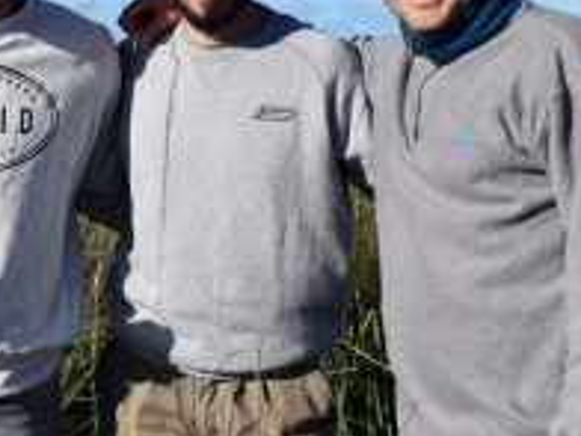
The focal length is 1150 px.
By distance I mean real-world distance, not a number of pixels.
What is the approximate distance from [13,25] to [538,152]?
114 centimetres

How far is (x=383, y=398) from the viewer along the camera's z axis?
12.7 feet

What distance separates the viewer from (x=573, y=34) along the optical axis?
2058 mm

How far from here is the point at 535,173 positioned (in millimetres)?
2099

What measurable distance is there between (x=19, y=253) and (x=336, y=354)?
1.81 meters

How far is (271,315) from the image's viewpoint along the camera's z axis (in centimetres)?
255

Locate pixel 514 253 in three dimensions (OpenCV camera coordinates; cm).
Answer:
(37, 6, 211)

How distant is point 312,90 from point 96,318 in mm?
1669

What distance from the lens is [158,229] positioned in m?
2.59

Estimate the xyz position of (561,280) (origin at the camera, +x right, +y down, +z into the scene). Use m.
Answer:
(0.45, 0.10, 2.10)

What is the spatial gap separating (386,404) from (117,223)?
141 centimetres

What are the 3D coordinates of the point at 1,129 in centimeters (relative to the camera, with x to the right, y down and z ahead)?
(-61, -19, 240)

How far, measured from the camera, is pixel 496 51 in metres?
2.13

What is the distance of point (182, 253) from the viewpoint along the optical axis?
101 inches

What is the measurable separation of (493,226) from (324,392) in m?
0.72

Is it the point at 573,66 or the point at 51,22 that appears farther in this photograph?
the point at 51,22

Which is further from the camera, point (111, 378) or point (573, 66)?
point (111, 378)

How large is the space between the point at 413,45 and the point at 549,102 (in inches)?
13.7

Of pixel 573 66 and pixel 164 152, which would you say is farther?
pixel 164 152

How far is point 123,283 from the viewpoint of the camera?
2.66 m

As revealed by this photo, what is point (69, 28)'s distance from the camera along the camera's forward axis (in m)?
2.58
